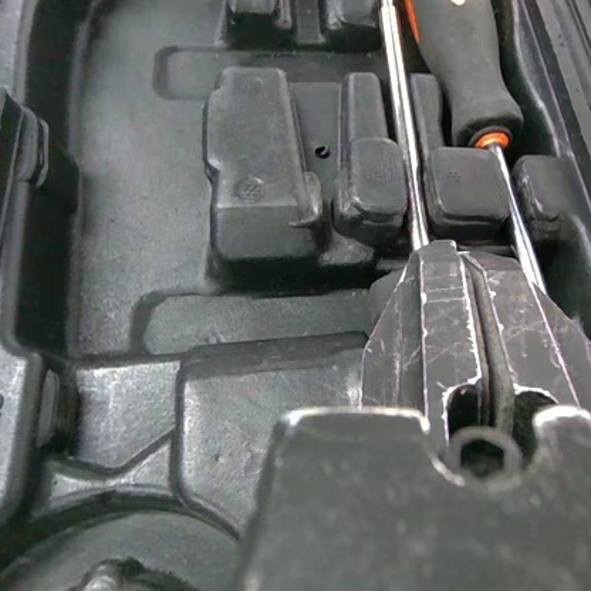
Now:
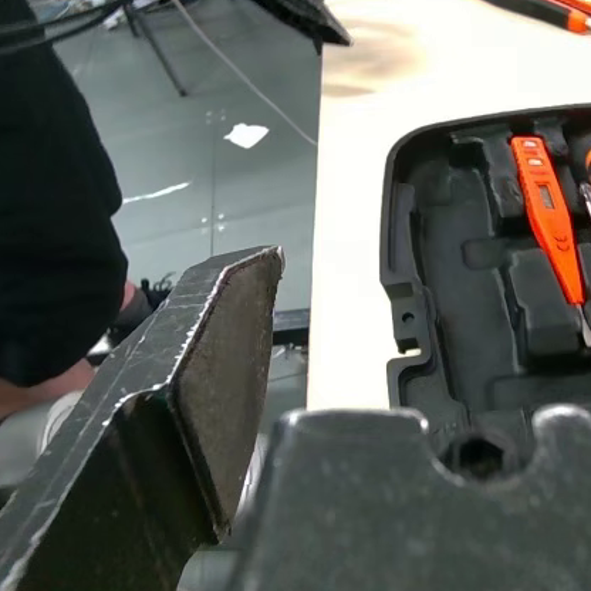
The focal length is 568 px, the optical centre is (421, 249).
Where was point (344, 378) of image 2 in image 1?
out of view
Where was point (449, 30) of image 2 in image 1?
out of view
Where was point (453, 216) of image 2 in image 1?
[159, 5]
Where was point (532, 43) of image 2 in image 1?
out of view
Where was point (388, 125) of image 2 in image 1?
out of view
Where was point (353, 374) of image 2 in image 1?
out of view
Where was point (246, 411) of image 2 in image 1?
on the gripper
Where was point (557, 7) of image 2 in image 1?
out of view
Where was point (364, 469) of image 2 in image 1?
on the gripper
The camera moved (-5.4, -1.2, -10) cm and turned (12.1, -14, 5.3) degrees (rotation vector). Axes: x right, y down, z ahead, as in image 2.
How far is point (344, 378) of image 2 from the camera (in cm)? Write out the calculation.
Same point in image 1: out of view, so can't triangulate
Depth by eye ≈ 23.9 cm
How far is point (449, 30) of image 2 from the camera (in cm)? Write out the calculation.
Same point in image 1: out of view, so can't triangulate
Depth by eye ≈ 42.1 cm
